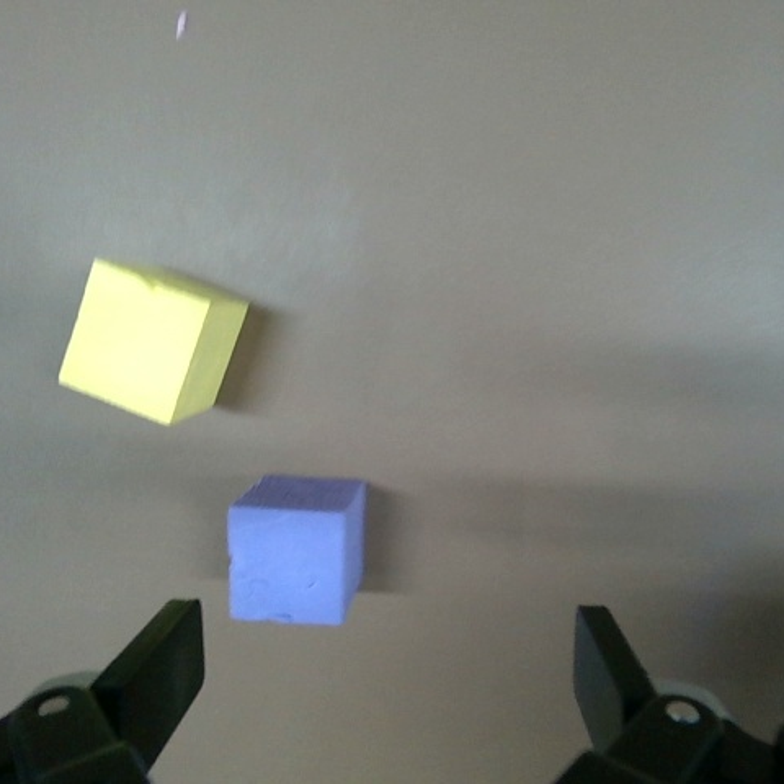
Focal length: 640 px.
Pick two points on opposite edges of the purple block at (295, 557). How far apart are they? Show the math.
Real size ≈ 7.9 cm
Opposite edges: (293, 622), (298, 477)
Apparent size = √((298 − 293)² + (622 − 477)²) = 145 px
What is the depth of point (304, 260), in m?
0.350
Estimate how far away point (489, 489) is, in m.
0.366
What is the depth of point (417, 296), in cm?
35.1
